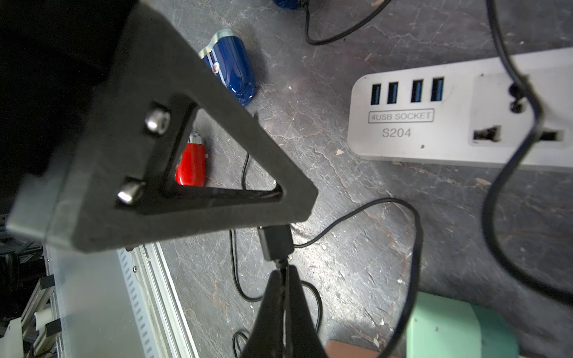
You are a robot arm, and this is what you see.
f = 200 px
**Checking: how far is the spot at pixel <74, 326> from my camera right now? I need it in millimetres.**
466 millimeters

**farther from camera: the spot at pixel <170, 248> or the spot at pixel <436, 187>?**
the spot at pixel <170, 248>

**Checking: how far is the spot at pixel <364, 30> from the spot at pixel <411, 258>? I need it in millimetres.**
165 millimeters

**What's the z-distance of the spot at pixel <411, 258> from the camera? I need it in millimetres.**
139 millimeters

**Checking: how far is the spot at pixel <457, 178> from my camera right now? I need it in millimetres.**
129 millimeters

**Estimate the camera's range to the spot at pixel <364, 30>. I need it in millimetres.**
160 millimeters

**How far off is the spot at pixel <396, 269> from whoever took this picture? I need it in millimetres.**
144 millimeters

